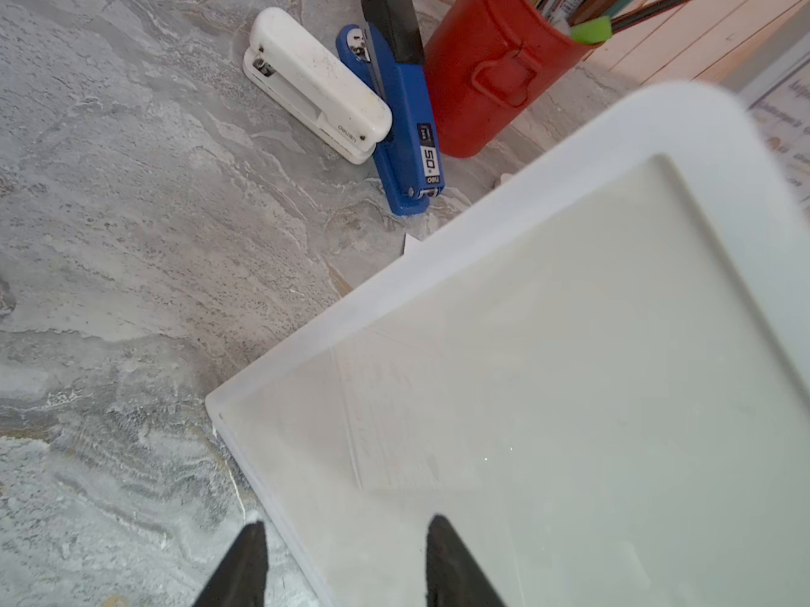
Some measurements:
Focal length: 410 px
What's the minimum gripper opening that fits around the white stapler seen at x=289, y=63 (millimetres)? about 45 mm
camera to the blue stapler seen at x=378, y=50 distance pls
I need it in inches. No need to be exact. about 11 in
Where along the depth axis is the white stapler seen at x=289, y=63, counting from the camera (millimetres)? about 257 mm
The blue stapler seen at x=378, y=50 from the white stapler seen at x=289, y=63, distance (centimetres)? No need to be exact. about 7 cm
